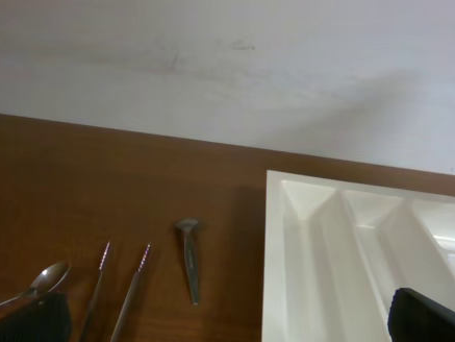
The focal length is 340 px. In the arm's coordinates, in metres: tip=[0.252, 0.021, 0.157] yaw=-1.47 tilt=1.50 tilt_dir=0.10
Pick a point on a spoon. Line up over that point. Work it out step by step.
Spoon: at (49, 277)
Where the gripper would land: below the picture
Error right in the picture ≈ -0.148 m
Error up in the picture ≈ 0.157 m
Picture right, in the arm's axes = (cos(yaw), sin(yaw)) = (cos(-1.47), sin(-1.47)) = (0.101, -0.995)
Picture up, in the arm's axes = (-sin(yaw), cos(yaw)) = (0.995, 0.101)
Move = error right * picture right + error up * picture up = -0.148 * (0.101, -0.995) + 0.157 * (0.995, 0.101) = (0.141, 0.163) m
New position = tip + move = (0.252, 0.021) + (0.141, 0.163) = (0.393, 0.184) m
Distance to move = sqrt(0.141^2 + 0.163^2) = 0.216 m
Lined up before moving (within 0.02 m)? 0.216 >= 0.02, so no
